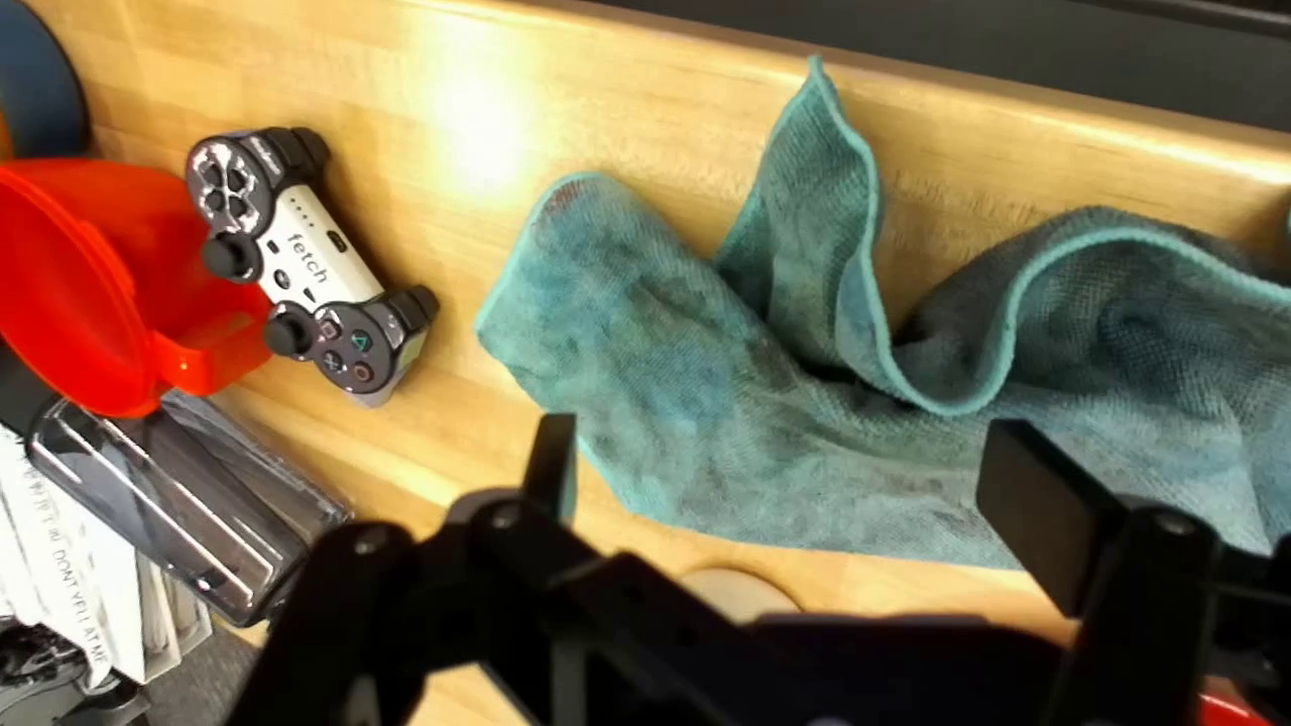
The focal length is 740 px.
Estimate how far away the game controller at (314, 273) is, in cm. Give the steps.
Actual size: about 13.5 cm
Endpoints: (216, 136), (396, 387)
Apparent size = sqrt((396 - 216)^2 + (387 - 136)^2) = 309 px
Depth = focal length * actual size / apparent size = 740 * 13.5 / 309 = 32.3 cm
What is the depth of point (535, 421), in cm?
38.2
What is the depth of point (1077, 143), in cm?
22.3
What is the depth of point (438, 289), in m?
0.367
